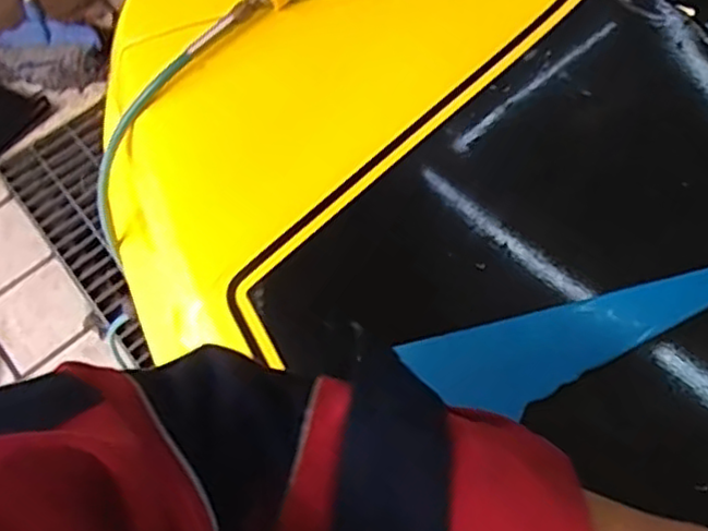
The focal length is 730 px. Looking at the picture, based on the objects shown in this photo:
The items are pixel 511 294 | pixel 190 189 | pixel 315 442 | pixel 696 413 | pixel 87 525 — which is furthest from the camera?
pixel 190 189

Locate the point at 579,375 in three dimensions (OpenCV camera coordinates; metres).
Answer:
(0.164, 0.078, 0.521)

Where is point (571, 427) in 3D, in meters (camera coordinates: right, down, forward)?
(0.154, 0.113, 0.513)

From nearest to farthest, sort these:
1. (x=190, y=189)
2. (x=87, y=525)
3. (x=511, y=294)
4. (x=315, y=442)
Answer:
(x=87, y=525) < (x=315, y=442) < (x=511, y=294) < (x=190, y=189)

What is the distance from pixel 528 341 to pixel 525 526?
25.2 centimetres

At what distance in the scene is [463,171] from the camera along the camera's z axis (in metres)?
0.582

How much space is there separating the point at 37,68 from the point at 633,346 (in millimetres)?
2030

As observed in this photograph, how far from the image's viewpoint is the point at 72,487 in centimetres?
24.9

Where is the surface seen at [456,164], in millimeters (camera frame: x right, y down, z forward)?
(85, -84, 586)

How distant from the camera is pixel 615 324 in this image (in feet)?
1.736

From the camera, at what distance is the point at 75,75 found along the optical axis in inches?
82.78

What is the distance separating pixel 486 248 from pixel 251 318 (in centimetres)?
19.6

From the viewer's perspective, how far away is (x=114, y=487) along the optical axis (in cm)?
25.9

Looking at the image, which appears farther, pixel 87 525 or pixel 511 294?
pixel 511 294

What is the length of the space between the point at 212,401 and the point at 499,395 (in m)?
0.261

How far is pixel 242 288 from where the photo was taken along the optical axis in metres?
0.605

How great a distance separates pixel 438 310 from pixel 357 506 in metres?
0.282

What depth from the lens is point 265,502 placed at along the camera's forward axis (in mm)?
303

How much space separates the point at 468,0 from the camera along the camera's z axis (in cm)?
65.9

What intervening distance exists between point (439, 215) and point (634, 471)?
0.231 meters

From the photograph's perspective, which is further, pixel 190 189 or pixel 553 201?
pixel 190 189

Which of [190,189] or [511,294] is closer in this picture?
[511,294]

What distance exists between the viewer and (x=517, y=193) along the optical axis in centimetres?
56.9
